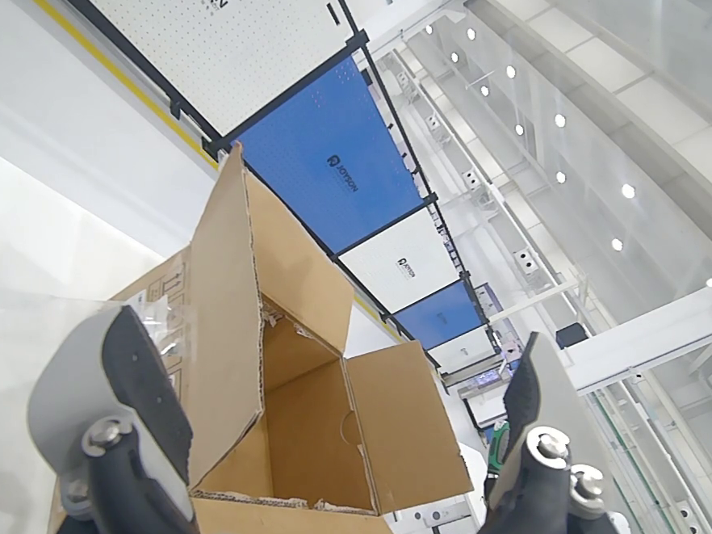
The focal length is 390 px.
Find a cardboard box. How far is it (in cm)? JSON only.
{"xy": [310, 442], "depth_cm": 55.4}
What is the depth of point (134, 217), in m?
1.574
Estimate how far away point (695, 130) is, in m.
4.589
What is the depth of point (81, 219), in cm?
47.3
